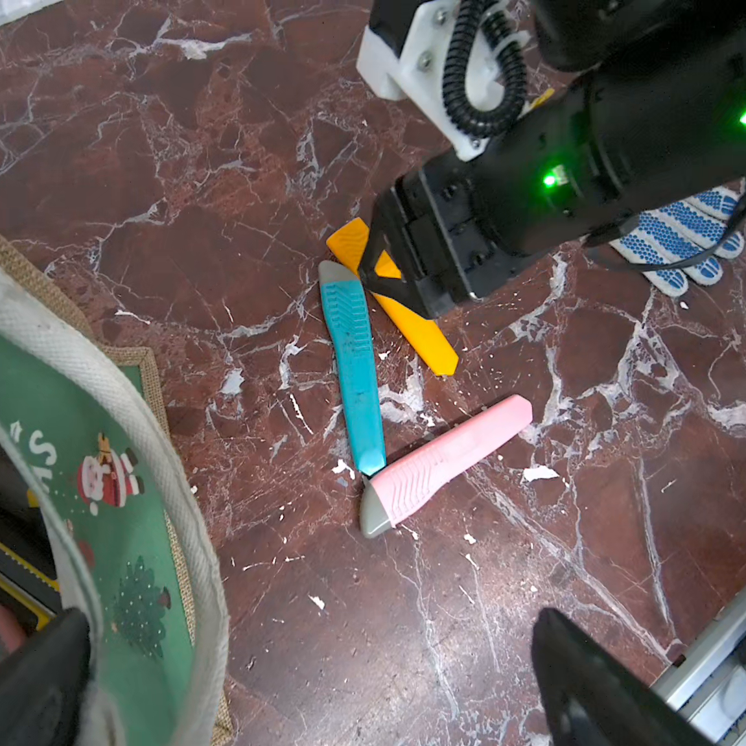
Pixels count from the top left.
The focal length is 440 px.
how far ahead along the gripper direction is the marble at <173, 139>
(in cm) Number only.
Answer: 36
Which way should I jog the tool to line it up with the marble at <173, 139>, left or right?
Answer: left
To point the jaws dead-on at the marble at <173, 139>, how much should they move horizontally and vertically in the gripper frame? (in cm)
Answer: left by 12, up by 10
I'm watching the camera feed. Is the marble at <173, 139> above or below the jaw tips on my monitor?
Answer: above
